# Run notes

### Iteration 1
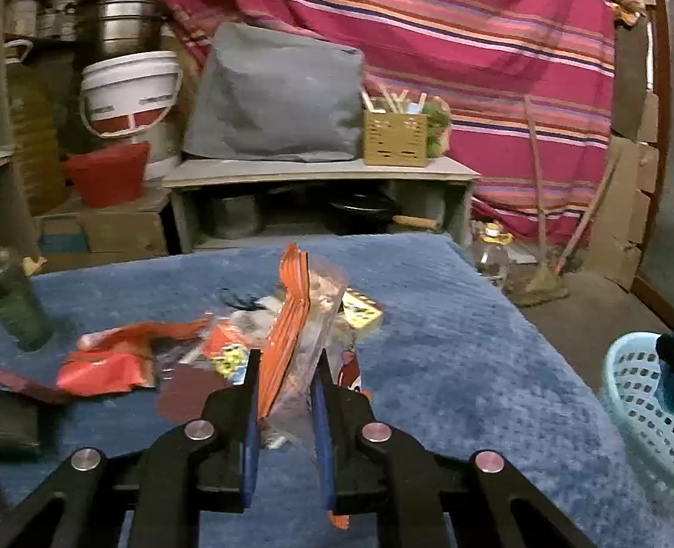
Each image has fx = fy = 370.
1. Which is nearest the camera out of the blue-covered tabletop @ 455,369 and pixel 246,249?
blue-covered tabletop @ 455,369
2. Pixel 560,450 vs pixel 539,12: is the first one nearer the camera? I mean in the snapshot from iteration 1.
yes

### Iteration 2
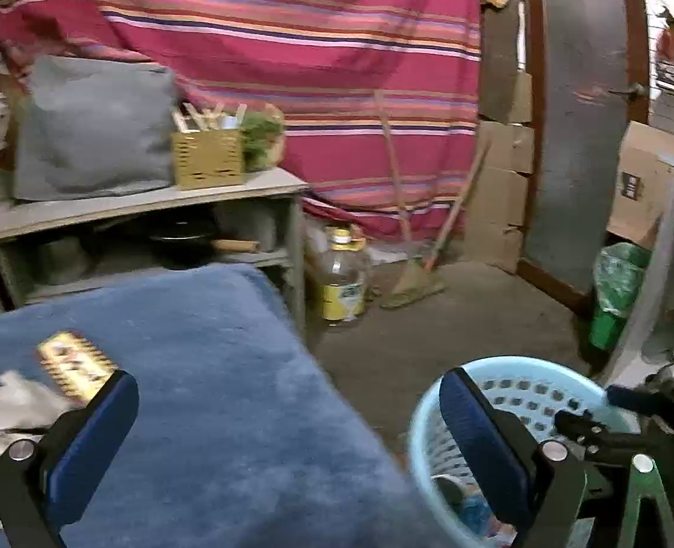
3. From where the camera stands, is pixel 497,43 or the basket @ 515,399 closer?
basket @ 515,399
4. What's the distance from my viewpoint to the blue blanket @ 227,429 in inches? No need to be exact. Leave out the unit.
11

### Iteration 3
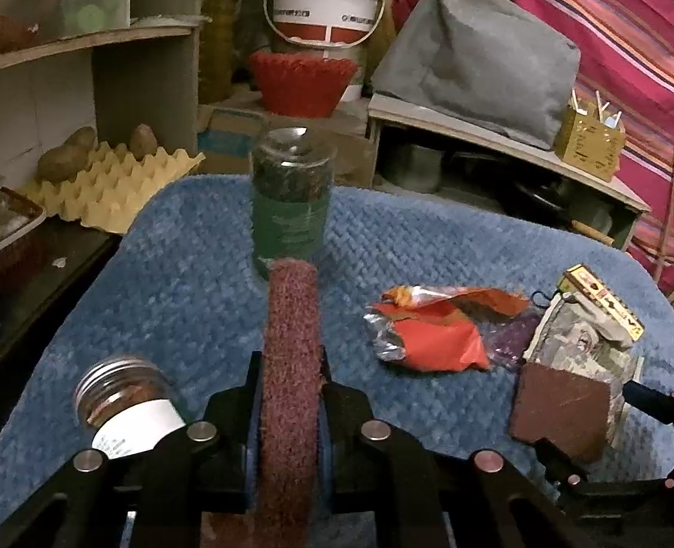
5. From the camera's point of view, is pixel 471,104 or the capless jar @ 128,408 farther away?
pixel 471,104

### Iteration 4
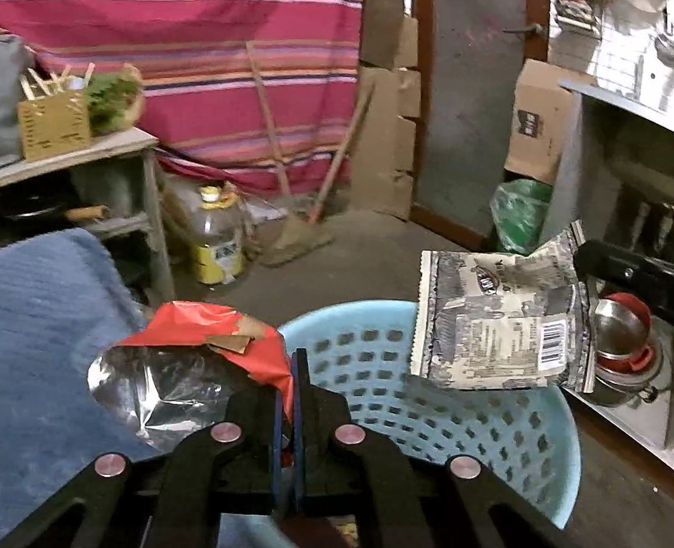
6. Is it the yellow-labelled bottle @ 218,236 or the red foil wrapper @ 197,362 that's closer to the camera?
red foil wrapper
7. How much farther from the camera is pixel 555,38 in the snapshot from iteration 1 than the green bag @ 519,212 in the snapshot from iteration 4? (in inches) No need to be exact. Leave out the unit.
7
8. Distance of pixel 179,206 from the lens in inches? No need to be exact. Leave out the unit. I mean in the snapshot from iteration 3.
15
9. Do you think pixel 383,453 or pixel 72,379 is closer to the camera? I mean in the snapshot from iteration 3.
pixel 383,453
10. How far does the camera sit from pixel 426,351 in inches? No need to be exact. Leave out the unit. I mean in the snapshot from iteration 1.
14
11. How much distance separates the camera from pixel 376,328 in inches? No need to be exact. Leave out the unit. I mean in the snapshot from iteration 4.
13
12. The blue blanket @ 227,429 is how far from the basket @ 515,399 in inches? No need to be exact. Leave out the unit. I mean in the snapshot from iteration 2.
12
